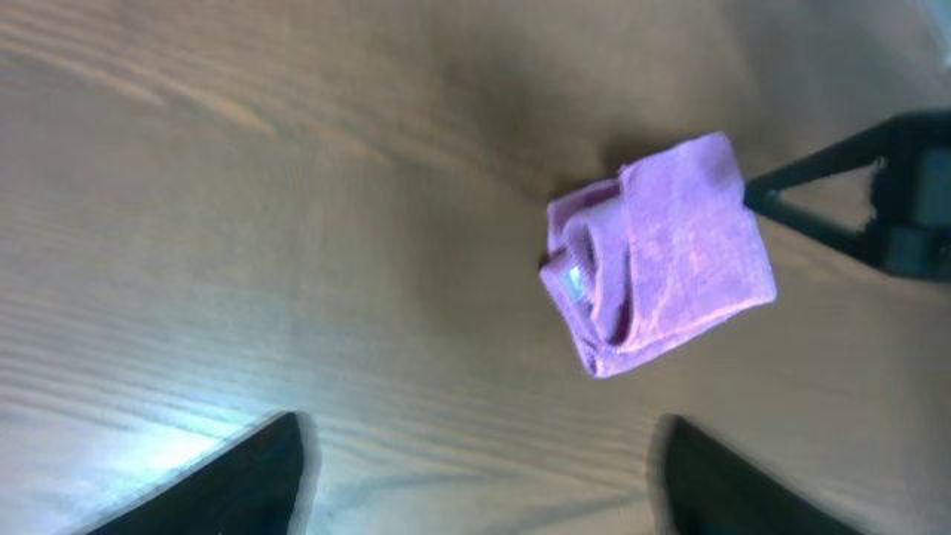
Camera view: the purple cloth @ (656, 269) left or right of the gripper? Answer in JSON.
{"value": "right"}

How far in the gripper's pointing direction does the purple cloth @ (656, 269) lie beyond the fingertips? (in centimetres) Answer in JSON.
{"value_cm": 21.4}

